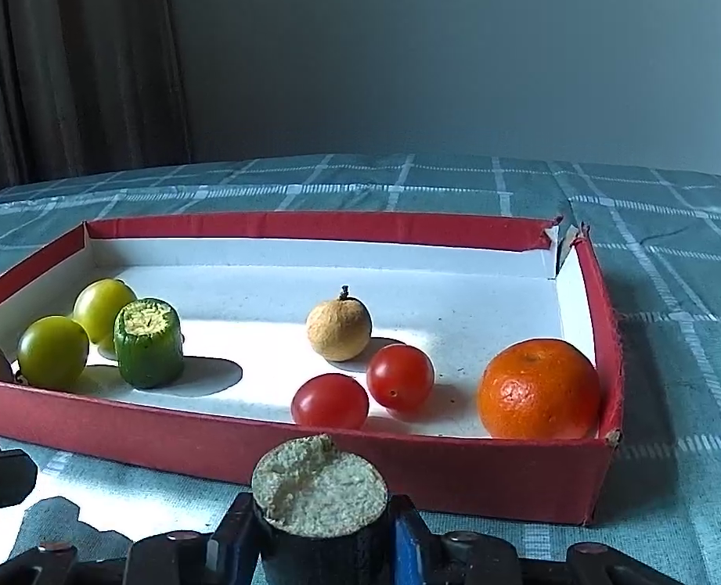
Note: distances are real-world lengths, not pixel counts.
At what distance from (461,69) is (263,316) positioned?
3.002ft

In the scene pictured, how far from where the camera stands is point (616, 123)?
3.201 ft

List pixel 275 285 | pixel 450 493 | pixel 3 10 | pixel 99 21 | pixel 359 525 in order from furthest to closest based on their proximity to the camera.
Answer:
pixel 99 21 → pixel 3 10 → pixel 275 285 → pixel 450 493 → pixel 359 525

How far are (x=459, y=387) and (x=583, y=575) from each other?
0.16 metres

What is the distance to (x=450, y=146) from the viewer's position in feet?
3.74

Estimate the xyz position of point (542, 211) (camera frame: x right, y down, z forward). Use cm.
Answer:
(14.1, -6.5, 44.0)

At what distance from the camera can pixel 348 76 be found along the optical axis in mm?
1158

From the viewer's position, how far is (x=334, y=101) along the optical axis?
46.98 inches

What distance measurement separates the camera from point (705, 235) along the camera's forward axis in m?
0.40

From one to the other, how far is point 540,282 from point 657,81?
81.7cm

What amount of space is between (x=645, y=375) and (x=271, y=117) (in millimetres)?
1159

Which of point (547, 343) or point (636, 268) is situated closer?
point (547, 343)

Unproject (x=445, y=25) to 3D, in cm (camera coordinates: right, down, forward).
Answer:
(16.7, -51.4, 103.6)

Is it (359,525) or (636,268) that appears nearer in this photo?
(359,525)

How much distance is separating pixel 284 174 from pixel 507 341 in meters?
0.37

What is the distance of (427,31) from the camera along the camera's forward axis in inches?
41.58

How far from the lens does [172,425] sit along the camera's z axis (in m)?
0.18

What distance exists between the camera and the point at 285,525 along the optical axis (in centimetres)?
11.6

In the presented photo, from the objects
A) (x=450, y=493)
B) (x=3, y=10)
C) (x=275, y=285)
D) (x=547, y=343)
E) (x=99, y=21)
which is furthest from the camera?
(x=99, y=21)

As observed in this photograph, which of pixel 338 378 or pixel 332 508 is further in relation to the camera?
pixel 338 378

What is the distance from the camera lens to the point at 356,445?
16.6 centimetres

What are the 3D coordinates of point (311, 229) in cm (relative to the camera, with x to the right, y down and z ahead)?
(-2.9, -3.7, 34.6)

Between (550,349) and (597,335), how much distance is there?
0.05 m
